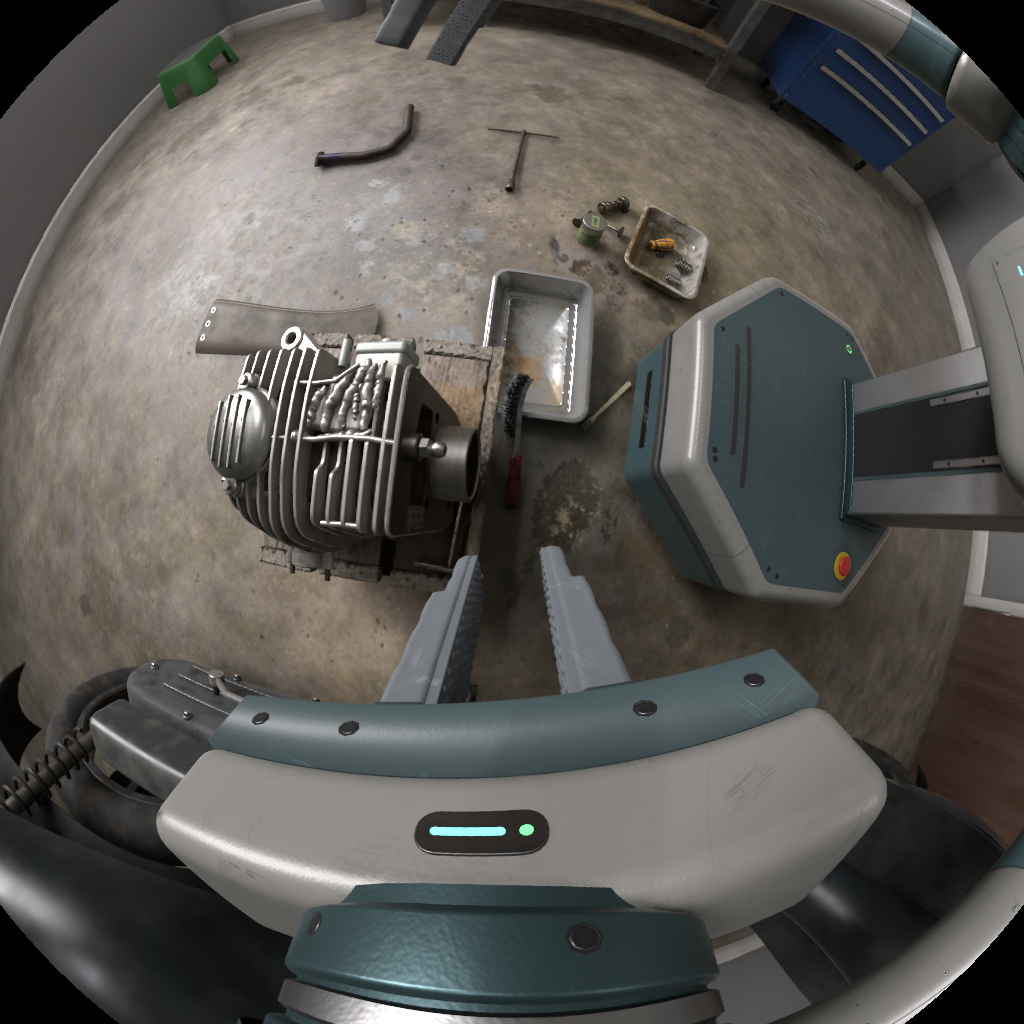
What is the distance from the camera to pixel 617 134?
71.2cm

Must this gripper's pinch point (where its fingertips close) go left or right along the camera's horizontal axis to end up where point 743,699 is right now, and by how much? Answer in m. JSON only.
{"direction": "right", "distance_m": 0.044}

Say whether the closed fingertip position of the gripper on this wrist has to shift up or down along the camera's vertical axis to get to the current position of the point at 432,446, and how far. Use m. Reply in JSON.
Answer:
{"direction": "up", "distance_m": 0.075}

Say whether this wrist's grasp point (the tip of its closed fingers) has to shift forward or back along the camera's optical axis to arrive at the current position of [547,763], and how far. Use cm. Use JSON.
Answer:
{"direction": "back", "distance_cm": 15.1}

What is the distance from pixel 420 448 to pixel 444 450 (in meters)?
0.016

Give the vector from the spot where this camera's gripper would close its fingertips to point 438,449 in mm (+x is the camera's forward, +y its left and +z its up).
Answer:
(42, 48, 73)

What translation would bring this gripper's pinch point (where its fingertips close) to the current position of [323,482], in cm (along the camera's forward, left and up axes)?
(5.2, 13.6, 5.3)

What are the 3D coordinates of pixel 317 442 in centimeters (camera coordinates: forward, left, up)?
(26.1, 14.4, 5.2)

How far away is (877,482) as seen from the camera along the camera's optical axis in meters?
0.414

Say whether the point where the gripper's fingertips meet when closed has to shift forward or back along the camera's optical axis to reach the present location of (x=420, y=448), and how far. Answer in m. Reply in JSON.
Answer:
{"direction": "forward", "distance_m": 0.042}

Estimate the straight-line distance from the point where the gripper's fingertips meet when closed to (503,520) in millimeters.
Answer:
486

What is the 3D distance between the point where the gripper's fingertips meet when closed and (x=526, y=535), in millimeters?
491

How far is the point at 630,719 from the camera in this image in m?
0.062

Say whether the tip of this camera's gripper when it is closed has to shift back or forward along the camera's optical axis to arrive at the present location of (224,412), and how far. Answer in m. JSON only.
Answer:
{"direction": "forward", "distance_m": 0.041}

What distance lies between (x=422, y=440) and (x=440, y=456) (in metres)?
0.016

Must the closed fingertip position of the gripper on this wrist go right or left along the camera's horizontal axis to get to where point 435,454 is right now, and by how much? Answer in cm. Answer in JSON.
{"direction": "left", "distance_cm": 5.0}

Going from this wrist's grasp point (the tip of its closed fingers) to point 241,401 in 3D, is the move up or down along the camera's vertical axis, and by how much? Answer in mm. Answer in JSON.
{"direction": "up", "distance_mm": 119}

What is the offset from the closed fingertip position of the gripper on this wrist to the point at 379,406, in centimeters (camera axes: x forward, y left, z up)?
(4.6, 9.2, 10.5)

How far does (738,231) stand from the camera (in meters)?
0.746
